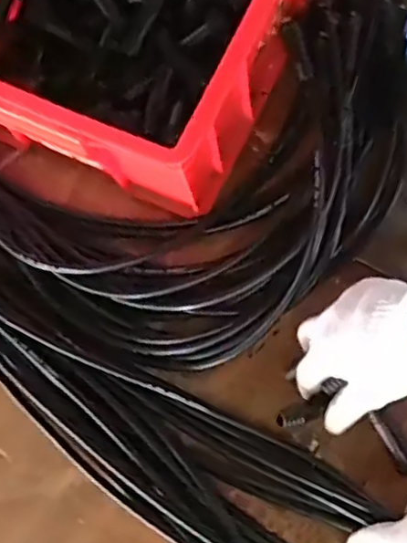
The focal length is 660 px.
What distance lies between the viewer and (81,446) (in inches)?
23.81

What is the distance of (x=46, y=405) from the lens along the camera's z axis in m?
0.62

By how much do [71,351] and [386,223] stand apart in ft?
1.07

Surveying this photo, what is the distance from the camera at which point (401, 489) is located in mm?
581

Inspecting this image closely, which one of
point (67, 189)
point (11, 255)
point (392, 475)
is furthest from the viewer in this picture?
point (67, 189)

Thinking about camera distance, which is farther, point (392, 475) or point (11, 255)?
point (11, 255)

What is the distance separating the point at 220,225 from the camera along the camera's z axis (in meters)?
0.67

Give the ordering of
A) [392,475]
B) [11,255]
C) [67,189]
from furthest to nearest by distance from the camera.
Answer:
[67,189] → [11,255] → [392,475]

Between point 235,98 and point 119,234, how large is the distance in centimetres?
17.9

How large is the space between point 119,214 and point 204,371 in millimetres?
190

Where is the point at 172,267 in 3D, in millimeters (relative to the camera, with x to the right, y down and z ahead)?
(-28, -4, 656)

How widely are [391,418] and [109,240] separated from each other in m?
0.32

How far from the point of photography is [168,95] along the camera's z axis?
2.152ft

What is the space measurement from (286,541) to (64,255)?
13.31 inches

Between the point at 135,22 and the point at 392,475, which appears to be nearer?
the point at 392,475

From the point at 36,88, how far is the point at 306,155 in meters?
0.27

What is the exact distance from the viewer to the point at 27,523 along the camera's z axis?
61.3 centimetres

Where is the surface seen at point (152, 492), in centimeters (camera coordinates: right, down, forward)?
(-4.2, 18.9, 57.7)

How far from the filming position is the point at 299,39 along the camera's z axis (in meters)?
0.67

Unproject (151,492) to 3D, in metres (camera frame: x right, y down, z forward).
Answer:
(-0.043, 0.189, 0.578)

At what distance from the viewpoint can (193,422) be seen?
0.61 metres

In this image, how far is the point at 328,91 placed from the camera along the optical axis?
64.1 centimetres

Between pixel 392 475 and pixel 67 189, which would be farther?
pixel 67 189
